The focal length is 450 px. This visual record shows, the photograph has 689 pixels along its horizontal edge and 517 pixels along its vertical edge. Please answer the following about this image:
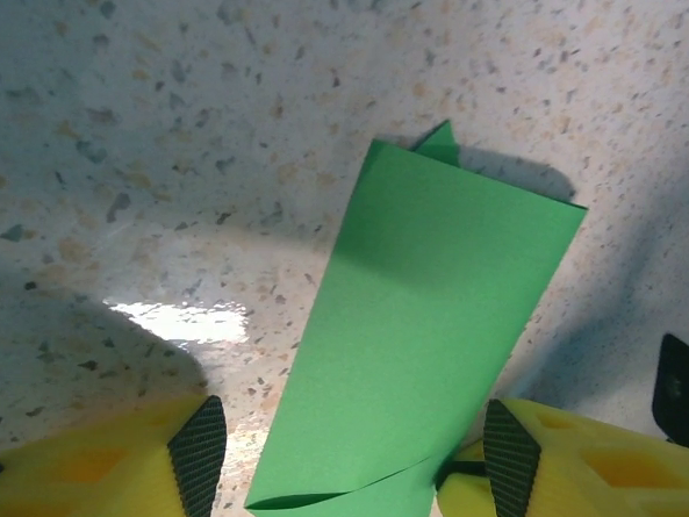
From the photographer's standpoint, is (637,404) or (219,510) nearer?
(219,510)

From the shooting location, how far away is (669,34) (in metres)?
0.14

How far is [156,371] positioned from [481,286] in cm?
9.3

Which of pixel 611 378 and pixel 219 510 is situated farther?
pixel 611 378

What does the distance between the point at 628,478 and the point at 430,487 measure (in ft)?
0.41

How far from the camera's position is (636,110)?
5.86 inches

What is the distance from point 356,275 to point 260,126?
0.142 feet

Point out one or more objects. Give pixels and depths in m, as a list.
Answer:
- folded green paper plane [423, 346]: 0.135 m
- speckled worktop [150, 149]: 0.069 m

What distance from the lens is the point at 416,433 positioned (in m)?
0.15

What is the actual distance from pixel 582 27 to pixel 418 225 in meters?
0.07

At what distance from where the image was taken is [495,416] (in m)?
0.09

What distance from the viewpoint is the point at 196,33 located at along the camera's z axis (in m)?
0.07

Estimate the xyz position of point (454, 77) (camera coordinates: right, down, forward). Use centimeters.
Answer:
(2.4, -3.9, 9.7)

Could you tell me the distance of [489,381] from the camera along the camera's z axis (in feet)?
0.56

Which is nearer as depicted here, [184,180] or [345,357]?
[184,180]

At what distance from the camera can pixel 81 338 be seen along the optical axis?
0.249 feet

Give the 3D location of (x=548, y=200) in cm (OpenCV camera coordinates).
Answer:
(6.1, -1.7, 13.4)

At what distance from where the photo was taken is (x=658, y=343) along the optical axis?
1.003ft
